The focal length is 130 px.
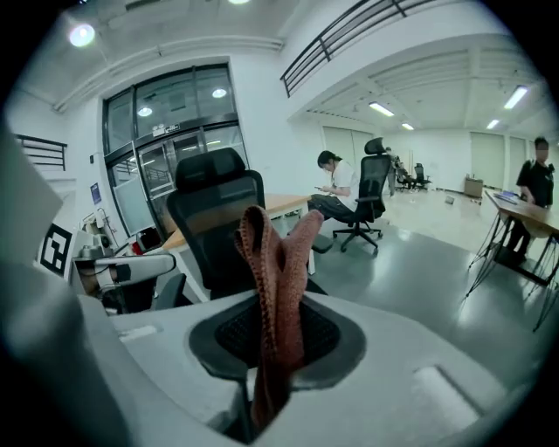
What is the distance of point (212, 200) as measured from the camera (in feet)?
1.997

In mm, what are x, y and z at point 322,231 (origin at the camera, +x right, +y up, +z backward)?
(632, -72, -1932)

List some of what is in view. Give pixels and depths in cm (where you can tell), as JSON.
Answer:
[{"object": "chair", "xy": [218, 228], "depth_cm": 62.2}, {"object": "cloth", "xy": [274, 280]}]

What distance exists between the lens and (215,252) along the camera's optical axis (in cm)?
61.4

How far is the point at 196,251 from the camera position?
0.572 metres

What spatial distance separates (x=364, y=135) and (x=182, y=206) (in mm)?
6378

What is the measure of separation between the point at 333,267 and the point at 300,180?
2.671m

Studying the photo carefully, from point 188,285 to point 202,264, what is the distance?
44.91 inches

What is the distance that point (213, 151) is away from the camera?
574 mm

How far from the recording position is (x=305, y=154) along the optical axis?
3210 millimetres

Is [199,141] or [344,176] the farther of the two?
[199,141]

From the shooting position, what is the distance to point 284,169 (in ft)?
10.144

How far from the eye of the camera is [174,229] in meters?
2.618

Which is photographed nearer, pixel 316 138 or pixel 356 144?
pixel 316 138

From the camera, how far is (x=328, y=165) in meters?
1.300

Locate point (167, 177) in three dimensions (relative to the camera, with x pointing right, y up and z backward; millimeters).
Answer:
(-2485, 1085, -2284)

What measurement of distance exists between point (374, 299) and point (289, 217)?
2.257 metres

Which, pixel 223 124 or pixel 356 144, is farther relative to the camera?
pixel 356 144
